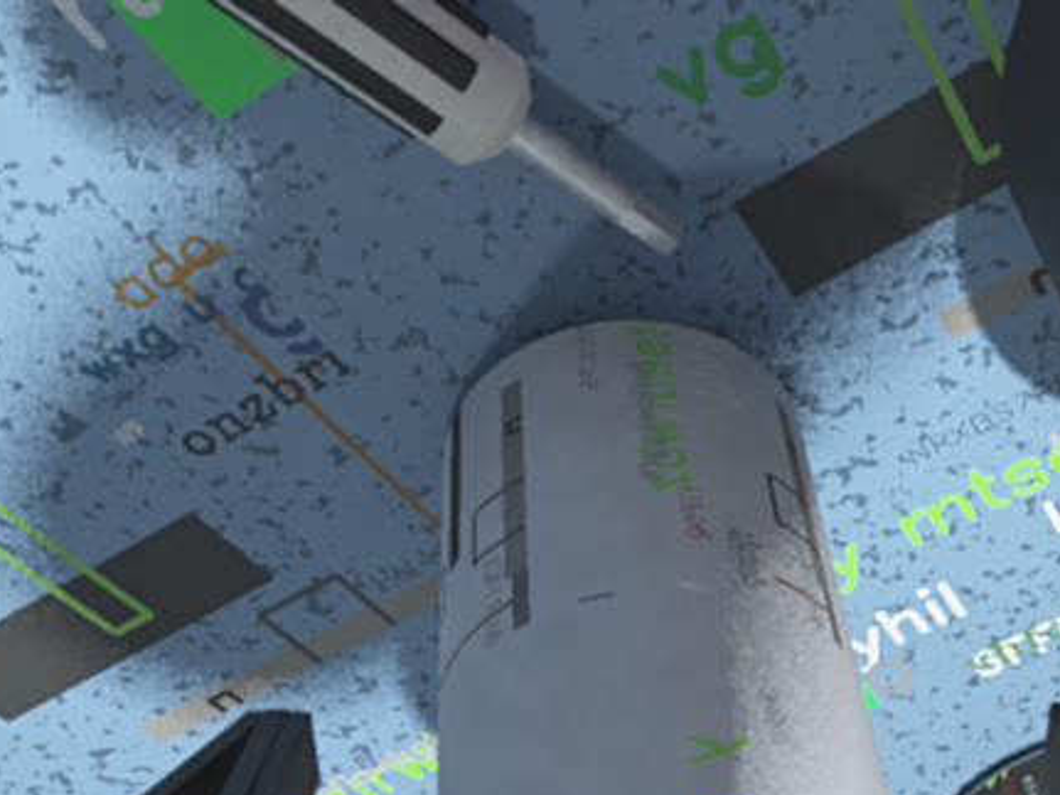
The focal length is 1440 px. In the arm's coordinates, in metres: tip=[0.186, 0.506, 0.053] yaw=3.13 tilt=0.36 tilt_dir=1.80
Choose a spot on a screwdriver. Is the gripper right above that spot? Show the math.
Screwdriver: pixel (443, 89)
Going straight down, the gripper lands at: (593, 19)
Error right in the image: about -0.021 m
Error up in the image: about -0.001 m
Image right, in the arm's axes = (cos(yaw), sin(yaw)) = (cos(3.13), sin(3.13)) = (-1.000, 0.012)
Image up, in the arm's axes = (-sin(yaw), cos(yaw)) = (-0.012, -1.000)
Move = error right * image right + error up * image up = -0.021 * (-1.000, 0.012) + (-0.001) * (-0.012, -1.000) = (0.021, 0.001) m
New position = tip + move = (0.186, 0.506) + (0.021, 0.001) = (0.207, 0.507) m
Length of the move = sqrt(0.021^2 + 0.001^2) = 0.021 m
Lined up (within 0.02 m)? 0.021 >= 0.02, so no
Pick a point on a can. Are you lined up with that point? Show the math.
Can: pixel (655, 766)
Going straight down, the gripper lands at: (593, 19)
Error right in the image: about 0.000 m
Error up in the image: about -0.050 m
Image right, in the arm's axes = (cos(yaw), sin(yaw)) = (cos(3.13), sin(3.13)) = (-1.000, 0.012)
Image up, in the arm's axes = (-sin(yaw), cos(yaw)) = (-0.012, -1.000)
Move = error right * image right + error up * image up = 0.000 * (-1.000, 0.012) + (-0.050) * (-0.012, -1.000) = (0.001, 0.050) m
New position = tip + move = (0.186, 0.506) + (0.001, 0.050) = (0.187, 0.556) m
Length of the move = sqrt(0.001^2 + 0.050^2) = 0.050 m
Lined up (within 0.02 m)? 0.050 >= 0.02, so no
